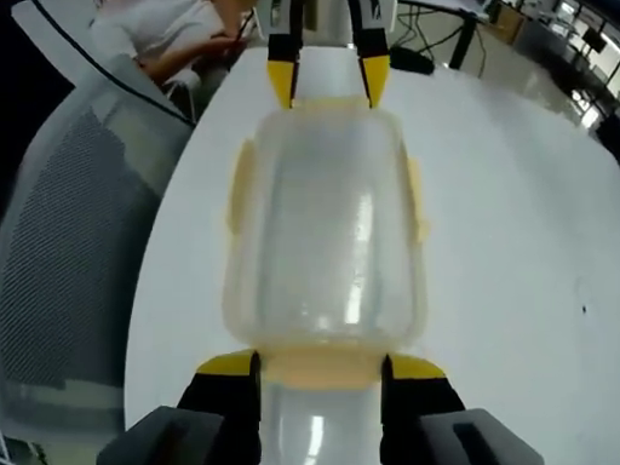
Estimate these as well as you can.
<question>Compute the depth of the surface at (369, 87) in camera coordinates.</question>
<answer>Roughly 0.169 metres.</answer>
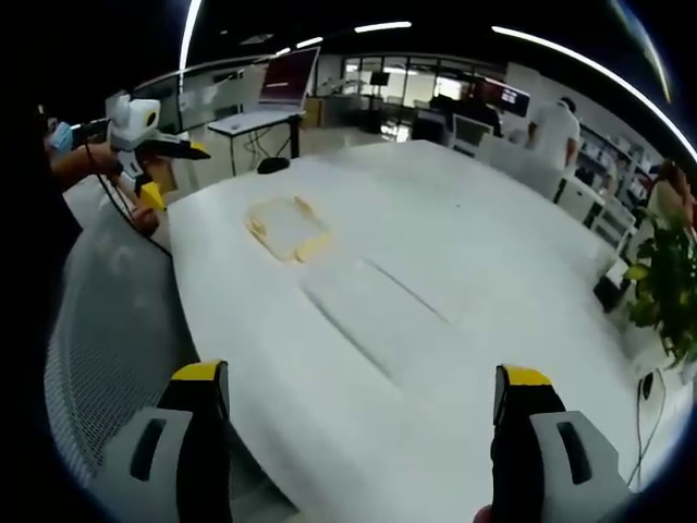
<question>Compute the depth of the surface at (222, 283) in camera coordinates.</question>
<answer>Roughly 0.293 metres.</answer>
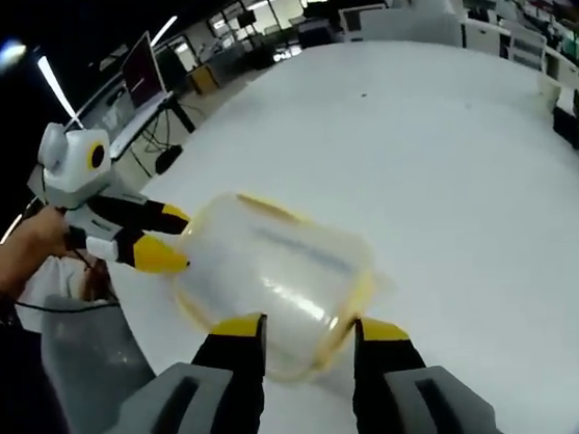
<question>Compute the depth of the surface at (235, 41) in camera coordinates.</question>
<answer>Roughly 3.652 metres.</answer>
